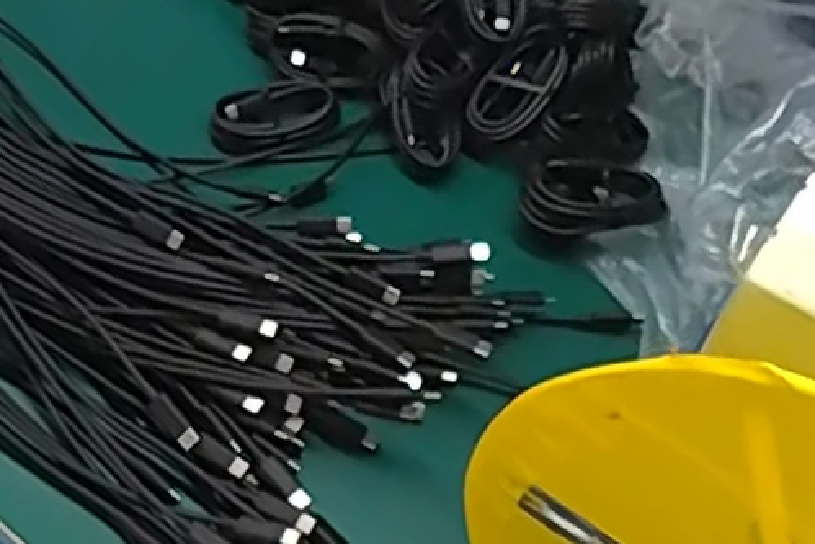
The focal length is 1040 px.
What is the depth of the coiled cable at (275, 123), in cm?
60.6
